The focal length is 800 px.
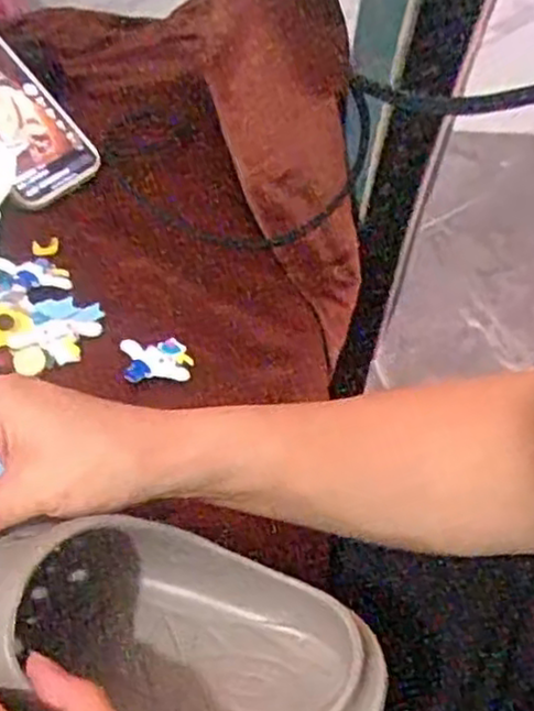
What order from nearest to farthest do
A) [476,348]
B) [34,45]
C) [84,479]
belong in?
1. [84,479]
2. [34,45]
3. [476,348]

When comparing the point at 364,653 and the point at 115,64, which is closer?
the point at 364,653

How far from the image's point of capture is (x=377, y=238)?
1.931ft

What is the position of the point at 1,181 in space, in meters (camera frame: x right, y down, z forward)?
(-0.205, -0.134, 0.618)

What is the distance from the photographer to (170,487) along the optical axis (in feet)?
1.17

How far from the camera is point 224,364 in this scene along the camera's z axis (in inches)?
20.89

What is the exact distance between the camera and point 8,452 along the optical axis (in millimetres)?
339

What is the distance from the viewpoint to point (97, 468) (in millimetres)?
339

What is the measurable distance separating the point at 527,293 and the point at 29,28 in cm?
98.8

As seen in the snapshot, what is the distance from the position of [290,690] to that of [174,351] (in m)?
0.24

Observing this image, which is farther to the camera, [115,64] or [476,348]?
[476,348]

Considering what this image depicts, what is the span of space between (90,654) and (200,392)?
20.4cm

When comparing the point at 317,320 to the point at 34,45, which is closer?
the point at 317,320

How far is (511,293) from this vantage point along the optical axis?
1.45 m

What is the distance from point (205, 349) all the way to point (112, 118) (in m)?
0.29

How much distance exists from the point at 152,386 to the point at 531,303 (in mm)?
1063

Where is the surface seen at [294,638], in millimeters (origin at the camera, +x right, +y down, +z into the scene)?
(13, 135, 371)

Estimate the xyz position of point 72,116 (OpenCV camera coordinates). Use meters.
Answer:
(-0.165, -0.201, 0.685)

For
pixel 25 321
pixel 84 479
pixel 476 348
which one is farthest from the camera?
pixel 476 348

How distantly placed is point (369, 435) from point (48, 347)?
9.18 inches

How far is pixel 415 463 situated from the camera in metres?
0.40

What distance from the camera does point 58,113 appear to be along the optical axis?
0.67 meters

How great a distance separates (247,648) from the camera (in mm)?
370
